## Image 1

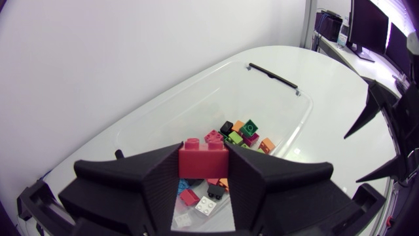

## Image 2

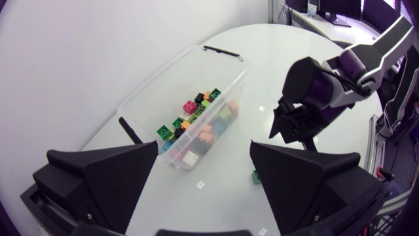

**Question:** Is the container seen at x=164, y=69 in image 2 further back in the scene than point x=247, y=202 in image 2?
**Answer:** Yes

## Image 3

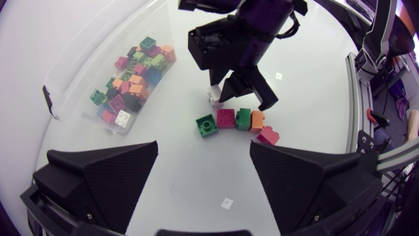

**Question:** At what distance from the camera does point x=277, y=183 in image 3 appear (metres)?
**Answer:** The depth is 0.065 m.

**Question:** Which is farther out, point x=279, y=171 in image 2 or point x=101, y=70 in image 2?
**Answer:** It would be point x=101, y=70 in image 2.

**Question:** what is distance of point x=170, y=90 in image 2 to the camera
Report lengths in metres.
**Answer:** Its depth is about 0.393 m.

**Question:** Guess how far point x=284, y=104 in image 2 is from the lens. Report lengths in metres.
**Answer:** 0.277 m, roughly.

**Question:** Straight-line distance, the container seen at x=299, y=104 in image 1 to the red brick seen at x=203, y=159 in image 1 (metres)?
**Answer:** Around 0.212 m, point to point.

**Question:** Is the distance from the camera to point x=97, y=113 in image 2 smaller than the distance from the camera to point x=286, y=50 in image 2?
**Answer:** Yes

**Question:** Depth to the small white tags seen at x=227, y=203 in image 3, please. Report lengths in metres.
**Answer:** It's 0.214 m away.

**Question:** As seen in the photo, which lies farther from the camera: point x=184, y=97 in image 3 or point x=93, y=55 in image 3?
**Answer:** The farther one is point x=93, y=55 in image 3.

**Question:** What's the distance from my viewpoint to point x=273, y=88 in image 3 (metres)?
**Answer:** Maybe 0.291 m.

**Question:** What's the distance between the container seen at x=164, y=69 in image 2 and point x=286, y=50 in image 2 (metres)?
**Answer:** Roughly 0.575 m.

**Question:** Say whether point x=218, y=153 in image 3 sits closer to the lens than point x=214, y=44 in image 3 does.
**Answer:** No

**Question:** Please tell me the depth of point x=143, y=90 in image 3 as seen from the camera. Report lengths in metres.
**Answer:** 0.287 m from the camera.

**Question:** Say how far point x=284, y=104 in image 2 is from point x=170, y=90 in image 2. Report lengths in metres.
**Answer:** Looks like 0.285 m.

